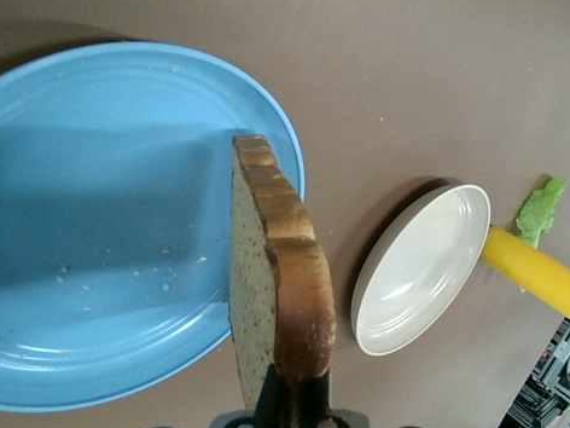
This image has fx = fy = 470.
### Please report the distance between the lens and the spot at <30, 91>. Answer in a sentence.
Along the camera's viewing axis, the spot at <30, 91> is 187 millimetres out.

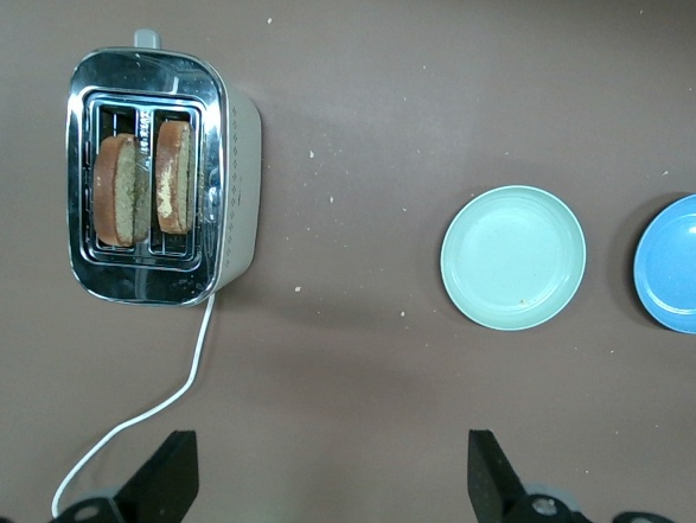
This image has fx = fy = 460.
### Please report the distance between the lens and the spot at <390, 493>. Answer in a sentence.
Along the camera's viewing axis, the spot at <390, 493> is 687 millimetres out.

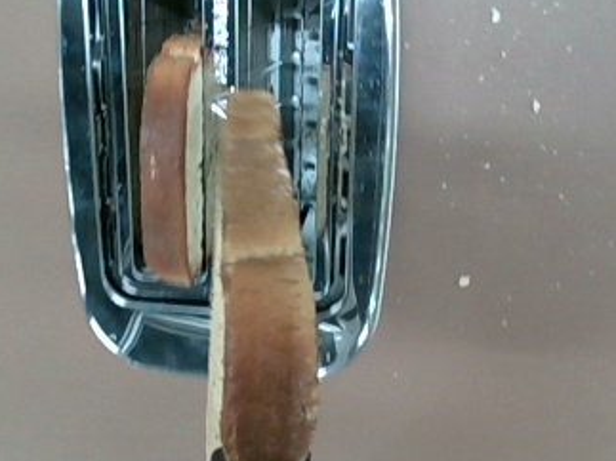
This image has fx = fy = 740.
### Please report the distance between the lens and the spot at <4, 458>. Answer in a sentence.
Along the camera's viewing axis, the spot at <4, 458> is 622 millimetres out.

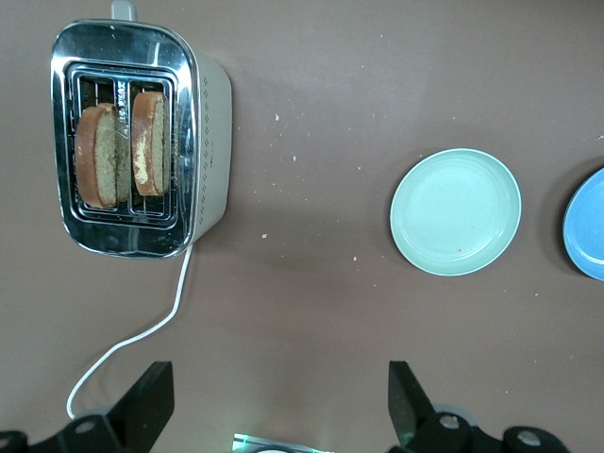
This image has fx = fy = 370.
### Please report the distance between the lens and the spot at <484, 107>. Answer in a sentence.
Along the camera's viewing axis, the spot at <484, 107> is 534 millimetres out.

